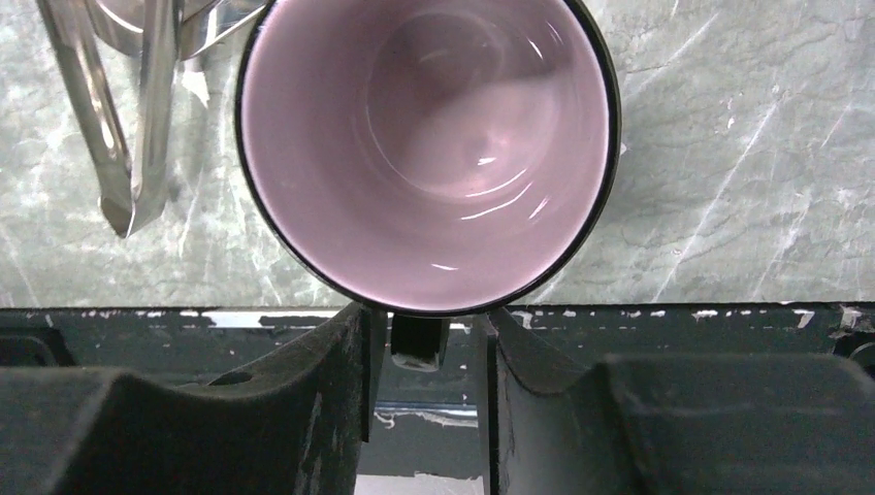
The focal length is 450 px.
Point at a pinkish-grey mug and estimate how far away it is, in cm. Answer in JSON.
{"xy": [429, 107], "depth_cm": 14.7}
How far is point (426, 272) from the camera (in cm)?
11.7
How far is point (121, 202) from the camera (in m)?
0.194
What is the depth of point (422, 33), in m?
0.139
